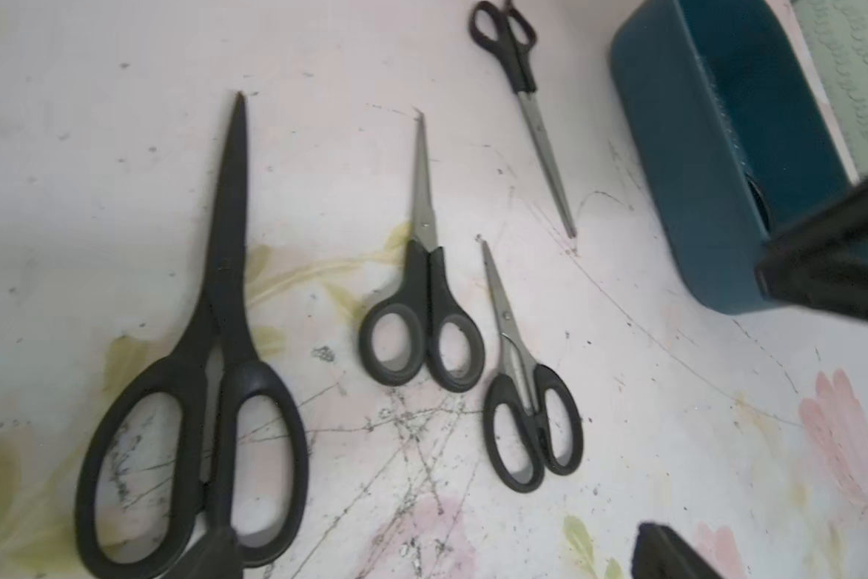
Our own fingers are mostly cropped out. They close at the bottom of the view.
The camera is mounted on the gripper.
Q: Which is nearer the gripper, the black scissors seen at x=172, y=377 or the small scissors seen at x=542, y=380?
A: The black scissors.
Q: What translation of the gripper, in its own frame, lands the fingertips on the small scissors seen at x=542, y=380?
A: 5.4 cm to the right, then 7.3 cm down, then 14.3 cm forward.
